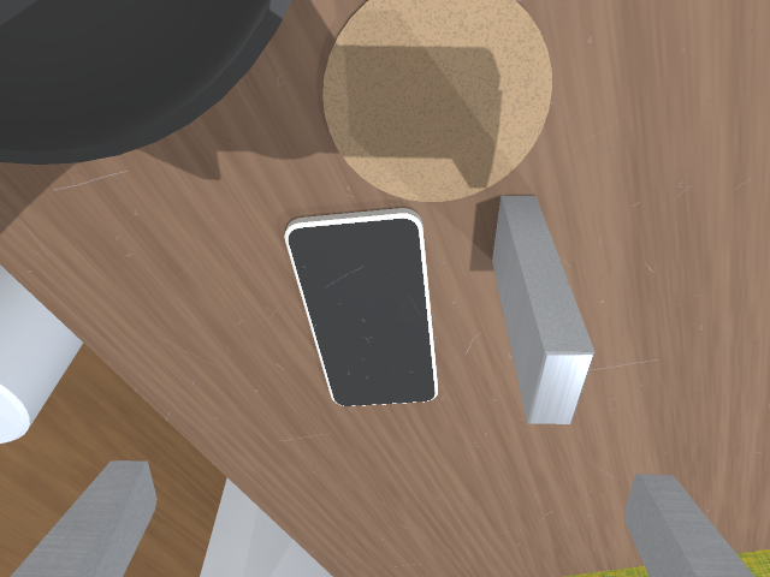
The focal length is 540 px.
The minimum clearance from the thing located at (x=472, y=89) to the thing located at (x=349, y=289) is 6 mm.
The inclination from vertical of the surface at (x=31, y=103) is 25 deg.
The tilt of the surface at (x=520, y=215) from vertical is 0 deg.
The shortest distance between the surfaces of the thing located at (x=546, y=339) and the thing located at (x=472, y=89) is 9 mm.
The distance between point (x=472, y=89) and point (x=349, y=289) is 123 mm.
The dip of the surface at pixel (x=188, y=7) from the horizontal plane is 47 deg.
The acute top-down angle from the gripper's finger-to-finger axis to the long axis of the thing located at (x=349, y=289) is 83 deg.
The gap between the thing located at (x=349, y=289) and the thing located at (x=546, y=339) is 36 mm.
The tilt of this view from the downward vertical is 40 deg.
